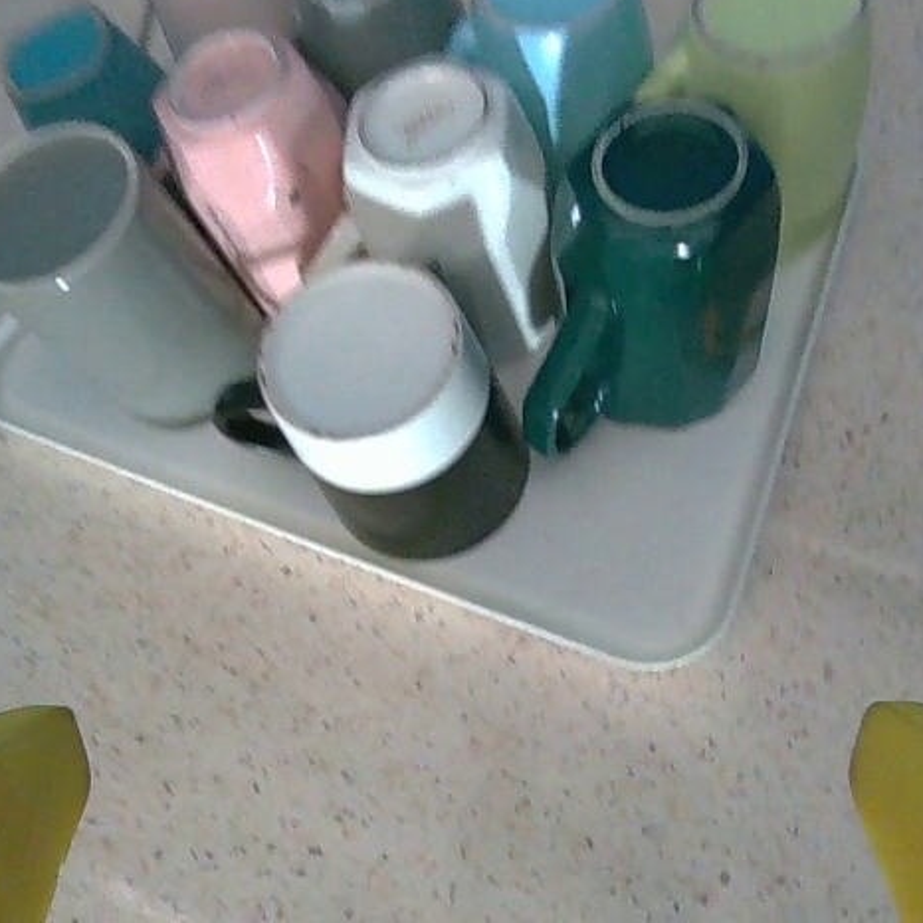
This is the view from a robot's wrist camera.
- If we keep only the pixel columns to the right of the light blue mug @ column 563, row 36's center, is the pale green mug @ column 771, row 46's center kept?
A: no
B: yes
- B: yes
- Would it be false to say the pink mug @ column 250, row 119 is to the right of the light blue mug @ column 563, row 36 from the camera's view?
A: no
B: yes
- B: yes
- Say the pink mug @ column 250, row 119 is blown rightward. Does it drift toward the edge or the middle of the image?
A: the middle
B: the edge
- A: the middle
